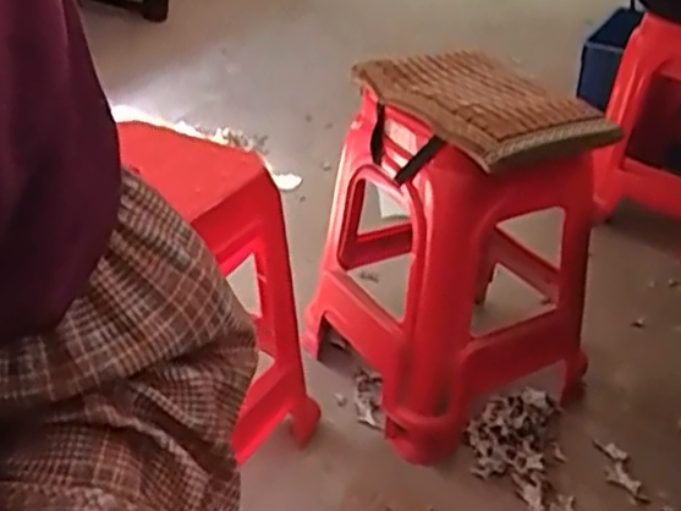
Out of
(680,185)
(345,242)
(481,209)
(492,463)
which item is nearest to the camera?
(481,209)

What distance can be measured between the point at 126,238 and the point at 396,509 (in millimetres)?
997

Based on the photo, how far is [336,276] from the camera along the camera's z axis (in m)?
1.44

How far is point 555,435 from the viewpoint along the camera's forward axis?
1.38m

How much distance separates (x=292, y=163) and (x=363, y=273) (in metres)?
0.68

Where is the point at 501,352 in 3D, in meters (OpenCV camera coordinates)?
(0.247, 0.149, 1.297)

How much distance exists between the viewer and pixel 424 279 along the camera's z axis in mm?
1285

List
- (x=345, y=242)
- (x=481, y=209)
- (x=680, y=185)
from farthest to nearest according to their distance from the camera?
(x=680, y=185)
(x=345, y=242)
(x=481, y=209)

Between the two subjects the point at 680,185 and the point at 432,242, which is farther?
the point at 680,185

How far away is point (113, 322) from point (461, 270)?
1002 mm

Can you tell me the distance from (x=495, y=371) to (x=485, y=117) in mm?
396

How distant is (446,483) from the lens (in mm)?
1298

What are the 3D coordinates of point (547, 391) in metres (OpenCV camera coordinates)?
(0.347, 0.229, 1.420)

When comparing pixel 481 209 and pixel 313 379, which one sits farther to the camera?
pixel 313 379

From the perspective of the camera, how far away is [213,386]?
0.34m

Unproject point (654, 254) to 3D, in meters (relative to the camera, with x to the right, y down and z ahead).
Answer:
(0.728, -0.001, 1.946)

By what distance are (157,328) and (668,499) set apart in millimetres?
1185

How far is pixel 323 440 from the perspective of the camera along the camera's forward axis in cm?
138.9

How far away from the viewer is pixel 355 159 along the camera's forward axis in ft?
4.62

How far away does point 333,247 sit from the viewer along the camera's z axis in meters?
1.49

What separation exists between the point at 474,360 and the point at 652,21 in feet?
3.06

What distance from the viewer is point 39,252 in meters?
0.27

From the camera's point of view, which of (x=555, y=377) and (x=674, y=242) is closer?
(x=555, y=377)
